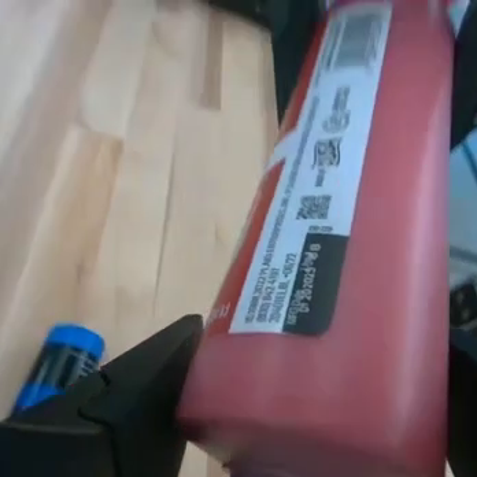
my fingertips and the red tube: how far apart? Reply in plain English.
=> Estimated at 0.042 m.
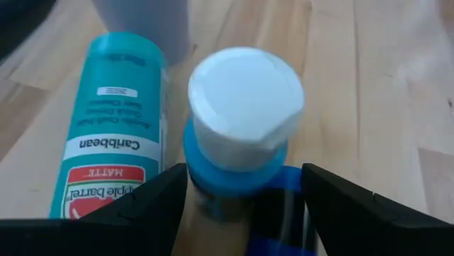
my fingertips and the teal tube: how far apart? Reply in plain English.
=> Estimated at 0.061 m.
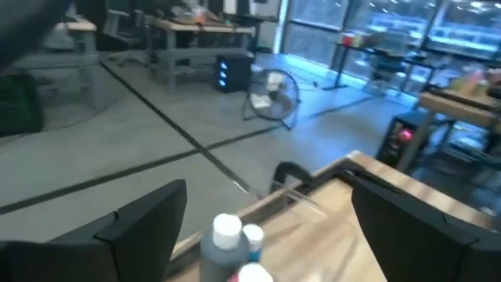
my fingertips and the white cap at column 227, row 223: how far apart? Reply in plain English.
=> Estimated at 0.151 m.
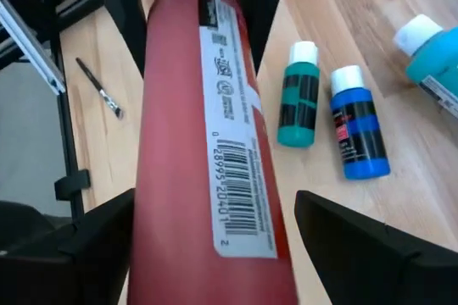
my fingertips and the white cap at column 422, row 28: how far apart? Reply in plain English.
=> Estimated at 0.238 m.
